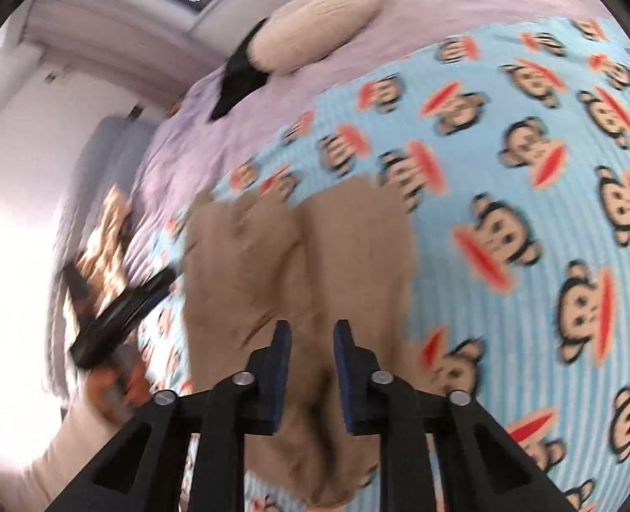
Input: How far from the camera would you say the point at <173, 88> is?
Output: About 1.479 metres from the camera.
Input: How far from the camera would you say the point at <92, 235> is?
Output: About 0.782 metres from the camera.
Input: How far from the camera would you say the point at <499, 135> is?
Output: About 0.188 metres from the camera.
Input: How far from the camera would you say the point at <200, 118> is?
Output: About 0.912 metres from the camera.
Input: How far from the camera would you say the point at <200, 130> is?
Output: About 0.834 metres from the camera.
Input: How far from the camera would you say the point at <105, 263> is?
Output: About 0.723 metres from the camera.
